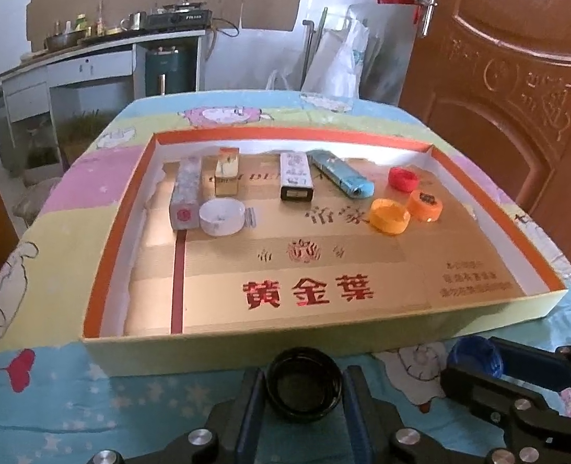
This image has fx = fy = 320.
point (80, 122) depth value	160 centimeters.
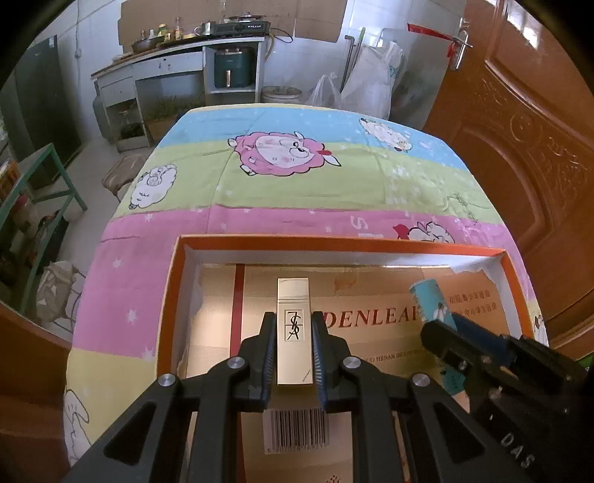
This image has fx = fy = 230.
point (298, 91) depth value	134 centimeters.
